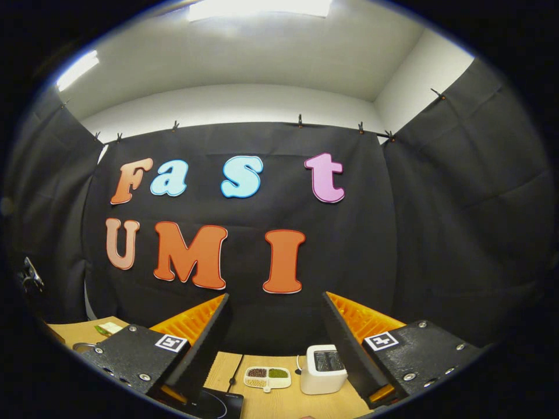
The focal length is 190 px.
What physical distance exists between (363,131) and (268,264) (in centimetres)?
84.9

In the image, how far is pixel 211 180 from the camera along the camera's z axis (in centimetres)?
72.3

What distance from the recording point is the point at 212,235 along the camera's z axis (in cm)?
65.2

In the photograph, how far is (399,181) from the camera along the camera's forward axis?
69.9 cm

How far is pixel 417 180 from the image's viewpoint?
0.605 metres

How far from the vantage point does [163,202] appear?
0.696 m

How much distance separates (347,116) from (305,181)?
50.22 inches

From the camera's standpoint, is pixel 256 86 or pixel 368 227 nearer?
pixel 368 227

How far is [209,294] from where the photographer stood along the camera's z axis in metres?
0.599

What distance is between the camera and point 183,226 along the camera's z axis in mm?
663

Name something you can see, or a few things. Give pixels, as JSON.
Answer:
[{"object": "toaster", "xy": [322, 368]}]

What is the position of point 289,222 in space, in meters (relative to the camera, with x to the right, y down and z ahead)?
(0.035, 0.052, 0.677)

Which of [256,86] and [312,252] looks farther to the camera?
[256,86]

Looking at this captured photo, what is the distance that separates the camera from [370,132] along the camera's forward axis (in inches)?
32.40

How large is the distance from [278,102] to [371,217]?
4.784 ft

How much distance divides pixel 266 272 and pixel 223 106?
62.85 inches

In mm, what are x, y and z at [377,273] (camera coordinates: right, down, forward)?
(384, 280, 612)
